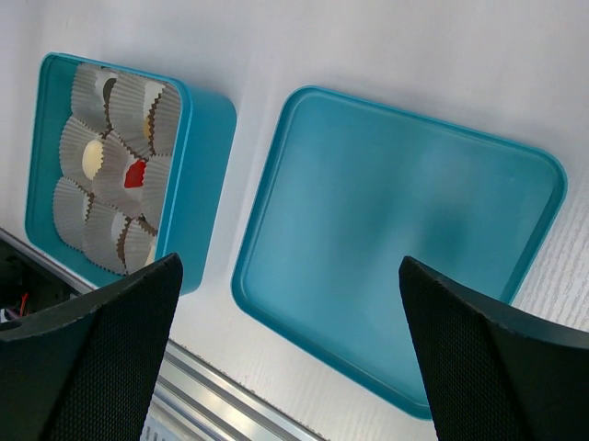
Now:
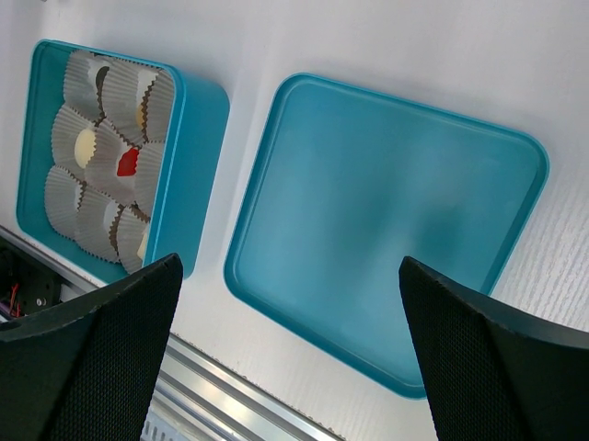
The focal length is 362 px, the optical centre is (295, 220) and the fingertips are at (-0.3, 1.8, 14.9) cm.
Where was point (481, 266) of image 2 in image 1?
[492, 279]
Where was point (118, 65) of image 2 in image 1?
[125, 77]
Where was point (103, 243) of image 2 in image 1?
[110, 255]
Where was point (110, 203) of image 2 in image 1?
[118, 215]
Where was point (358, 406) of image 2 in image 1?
[368, 424]
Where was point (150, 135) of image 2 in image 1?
[157, 147]
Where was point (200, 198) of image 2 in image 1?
[207, 211]
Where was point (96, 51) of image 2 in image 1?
[102, 65]
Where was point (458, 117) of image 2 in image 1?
[463, 129]
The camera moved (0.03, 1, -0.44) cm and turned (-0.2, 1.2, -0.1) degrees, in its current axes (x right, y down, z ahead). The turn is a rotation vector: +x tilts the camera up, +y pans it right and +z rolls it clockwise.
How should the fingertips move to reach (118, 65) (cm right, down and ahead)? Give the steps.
In image 1: (125, 77)
Lens distortion: small
Corrected for the turn = (125, 77) rotated by (0.2, -1.2, 0.1) degrees = (116, 74)
Disparity in y = 74 - 65 = 9 px, too small to triangulate
Depth ≈ 31.1 cm
Right of the camera ≈ -15.5 cm
Down from the camera ≈ -13.5 cm
Offset = (right, down, depth) - fingertips = (-15.5, -13.5, 31.1) - (-0.3, 1.8, 14.9) = (-15.2, -15.3, 16.2) cm
Between the fingers? no
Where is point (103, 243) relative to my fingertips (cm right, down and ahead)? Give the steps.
In image 1: (110, 255)
Lens distortion: small
Corrected for the turn = (110, 255) rotated by (0.2, -1.2, 0.1) degrees = (100, 254)
Disparity in y = 254 - 243 = 11 px
Pixels from centre = 254 - 220 = 34 px
Depth = (focal length · move down - pixels from centre · move ahead) / disparity = (362 · 1 - 34 · (-0.44)) / 11 = (362 - (-14.96)) / 11 = 376.96 / 11 = 34.3 cm
Right of the camera ≈ -18.4 cm
Down from the camera ≈ 2.3 cm
Offset = (right, down, depth) - fingertips = (-18.4, 2.3, 34.3) - (-0.3, 1.8, 14.9) = (-18.1, 0.5, 19.4) cm
Between the fingers? no
